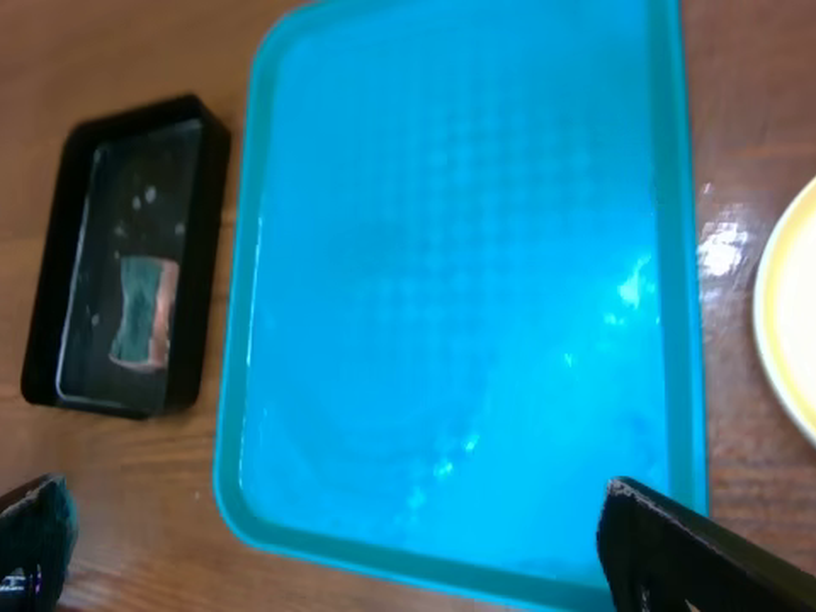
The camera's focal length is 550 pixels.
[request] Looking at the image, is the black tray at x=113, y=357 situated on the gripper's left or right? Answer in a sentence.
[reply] The side of the gripper that the black tray at x=113, y=357 is on is the left.
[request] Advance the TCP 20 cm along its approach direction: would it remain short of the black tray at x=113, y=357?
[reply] Yes.
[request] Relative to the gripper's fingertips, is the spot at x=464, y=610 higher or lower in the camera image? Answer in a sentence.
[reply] The spot at x=464, y=610 is lower in the camera image.
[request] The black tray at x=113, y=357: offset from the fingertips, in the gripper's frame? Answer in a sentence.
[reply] The fingertips will meet the black tray at x=113, y=357 after a gripper-frame move of 19.4 cm to the left, 17.1 cm down and 34.4 cm forward.
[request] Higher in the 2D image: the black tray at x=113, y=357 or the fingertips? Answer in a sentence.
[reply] In the 2D image, the black tray at x=113, y=357 appears higher than the fingertips.
